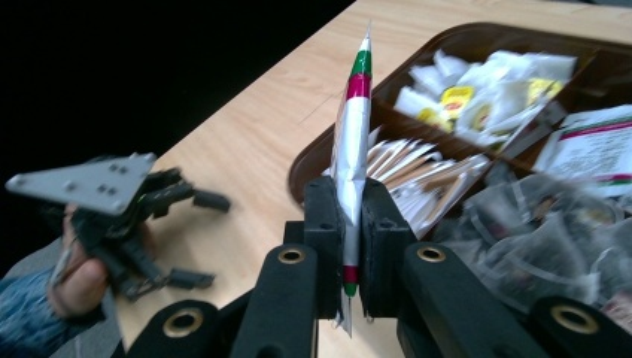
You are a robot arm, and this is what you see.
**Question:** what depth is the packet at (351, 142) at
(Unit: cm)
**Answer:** around 9.2 centimeters

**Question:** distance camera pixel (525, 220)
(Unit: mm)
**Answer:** around 198 millimeters

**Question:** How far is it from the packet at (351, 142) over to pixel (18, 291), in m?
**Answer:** around 0.386 meters

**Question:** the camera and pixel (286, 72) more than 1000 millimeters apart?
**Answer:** no

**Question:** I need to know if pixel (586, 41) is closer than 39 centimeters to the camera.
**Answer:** yes

